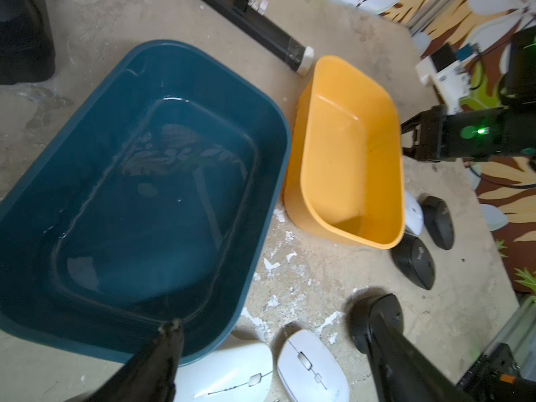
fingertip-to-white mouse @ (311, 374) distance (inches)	7.2
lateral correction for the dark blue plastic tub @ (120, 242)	left
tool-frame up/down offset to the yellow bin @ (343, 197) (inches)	2.6 down
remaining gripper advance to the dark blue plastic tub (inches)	4.3
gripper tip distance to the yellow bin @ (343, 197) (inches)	10.9
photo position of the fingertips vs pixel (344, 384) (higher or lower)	higher
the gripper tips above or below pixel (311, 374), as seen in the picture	above
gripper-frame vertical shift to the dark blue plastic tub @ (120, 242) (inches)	1.5 down
